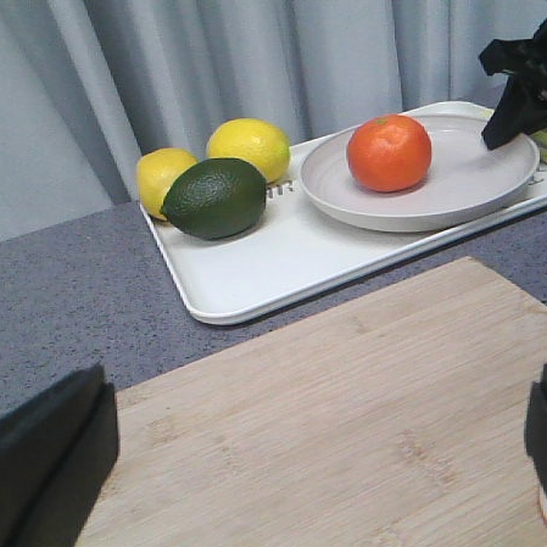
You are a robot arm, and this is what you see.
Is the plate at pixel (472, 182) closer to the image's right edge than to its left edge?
Yes.
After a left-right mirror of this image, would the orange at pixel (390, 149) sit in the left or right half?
Left.
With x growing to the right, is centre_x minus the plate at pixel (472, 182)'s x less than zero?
Yes.
